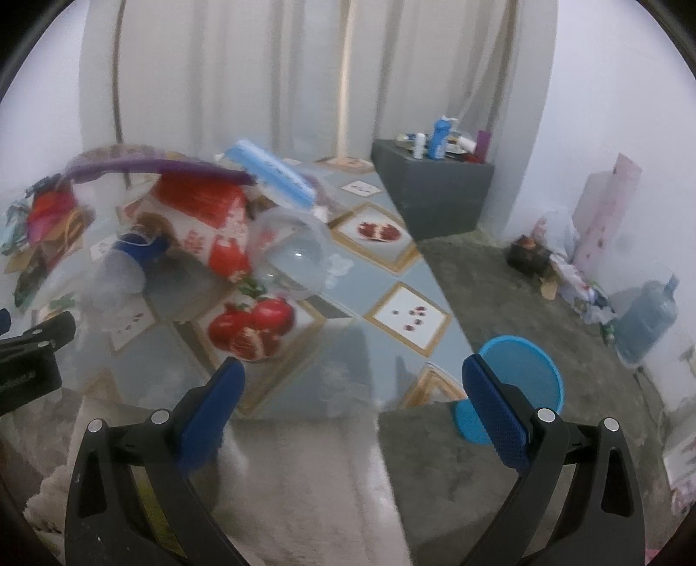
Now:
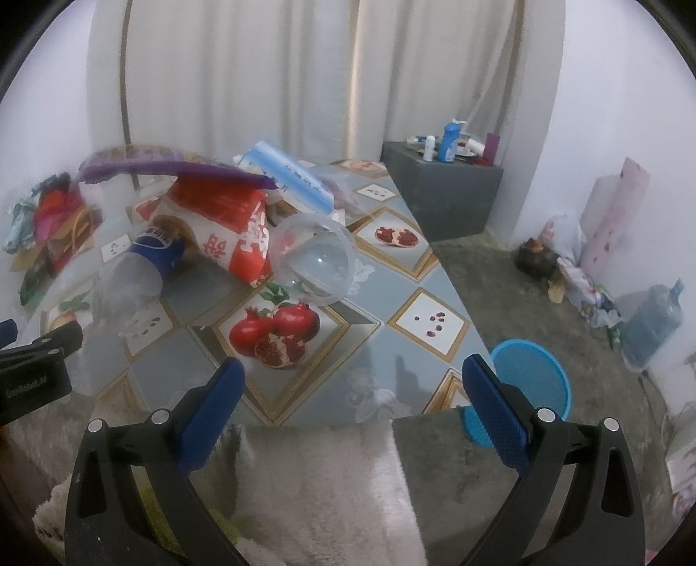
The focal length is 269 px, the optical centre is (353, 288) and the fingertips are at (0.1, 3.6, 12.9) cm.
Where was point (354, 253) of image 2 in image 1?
[331, 247]
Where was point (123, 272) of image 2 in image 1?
[108, 269]
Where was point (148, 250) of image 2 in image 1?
[131, 247]
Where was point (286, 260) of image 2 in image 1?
[265, 255]
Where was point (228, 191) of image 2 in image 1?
[207, 188]
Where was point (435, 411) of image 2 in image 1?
[414, 406]
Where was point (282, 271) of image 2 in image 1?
[261, 266]
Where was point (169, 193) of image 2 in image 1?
[152, 191]
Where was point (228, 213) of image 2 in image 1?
[207, 209]
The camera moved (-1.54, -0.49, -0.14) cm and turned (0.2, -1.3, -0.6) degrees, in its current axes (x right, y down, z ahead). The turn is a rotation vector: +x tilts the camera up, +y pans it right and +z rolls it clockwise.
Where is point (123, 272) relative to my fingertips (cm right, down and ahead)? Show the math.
Match in image 1: (108, 269)
Lens distortion: too large to triangulate
Depth by eye ≈ 18.2 cm
Right of the camera ≈ -21.5 cm
Down from the camera ≈ -1.5 cm
From the fingertips = (right, down, depth) − fingertips = (-21.5, -1.5, 18.2) − (0.1, 3.6, 12.9) = (-21.6, -5.1, 5.3) cm
If I closed now, would that point be between the fingertips? no
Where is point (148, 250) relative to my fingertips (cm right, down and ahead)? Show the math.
Match in image 1: (131, 247)
Lens distortion: too large to triangulate
Depth by eye ≈ 20.2 cm
Right of the camera ≈ -19.9 cm
Down from the camera ≈ -3.7 cm
From the fingertips = (right, down, depth) − fingertips = (-19.9, -3.7, 20.2) − (0.1, 3.6, 12.9) = (-20.0, -7.3, 7.3) cm
If I closed now, would that point be between the fingertips? no
